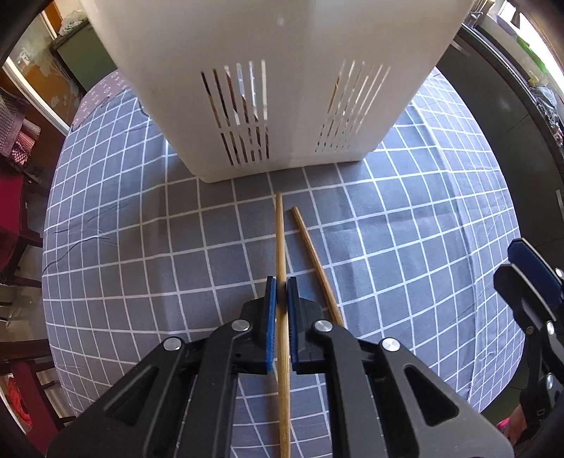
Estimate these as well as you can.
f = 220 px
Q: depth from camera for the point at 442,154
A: about 0.166 m
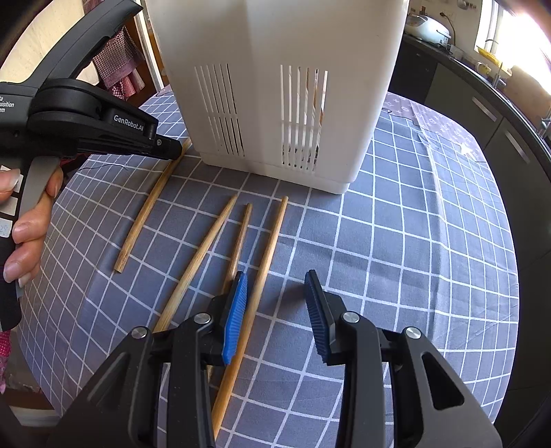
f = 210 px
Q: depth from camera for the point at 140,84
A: about 0.817 m
